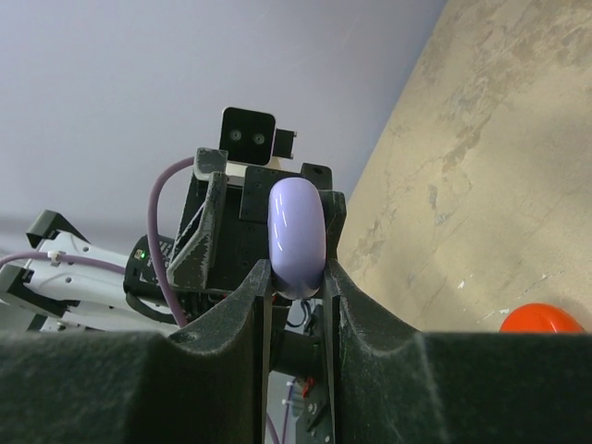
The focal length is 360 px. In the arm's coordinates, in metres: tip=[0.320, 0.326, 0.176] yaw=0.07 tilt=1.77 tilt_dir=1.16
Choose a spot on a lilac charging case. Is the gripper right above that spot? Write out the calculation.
Lilac charging case: pixel (297, 217)
Where the gripper would land: right of the image
Error right in the image ≈ 0.022 m, ignoring height (the point only appears left of the landing spot because of the viewpoint)
Error up in the image ≈ -0.011 m
Image right, in the arm's axes = (cos(yaw), sin(yaw)) = (cos(0.07), sin(0.07)) = (0.998, 0.070)
Image up, in the arm's axes = (-sin(yaw), cos(yaw)) = (-0.070, 0.998)
Move = error right × image right + error up × image up = 0.022 × (0.998, 0.070) + (-0.011) × (-0.070, 0.998) = (0.023, -0.009) m
New position = tip + move = (0.320, 0.326) + (0.023, -0.009) = (0.343, 0.317) m
Distance to move = √(0.023² + (-0.009)²) = 0.025 m
Lined up (within 0.02 m)? 0.025 ≥ 0.02, so no
